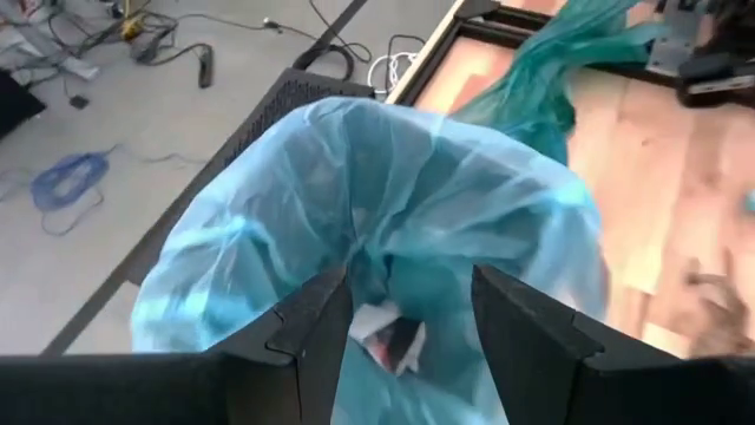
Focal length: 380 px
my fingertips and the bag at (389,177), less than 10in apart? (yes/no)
Yes.
